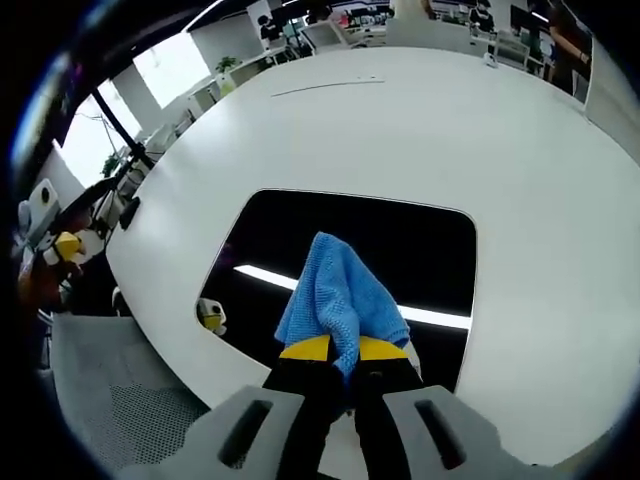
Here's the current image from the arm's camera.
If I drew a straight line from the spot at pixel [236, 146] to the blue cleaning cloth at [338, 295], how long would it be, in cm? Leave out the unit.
34.1
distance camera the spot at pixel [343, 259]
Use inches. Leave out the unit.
4.8
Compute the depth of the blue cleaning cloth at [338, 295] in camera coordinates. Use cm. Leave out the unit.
10.4
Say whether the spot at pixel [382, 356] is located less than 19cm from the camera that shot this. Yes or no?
yes
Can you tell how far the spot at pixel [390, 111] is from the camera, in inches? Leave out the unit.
10.2
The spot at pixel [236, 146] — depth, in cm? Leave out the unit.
31.9
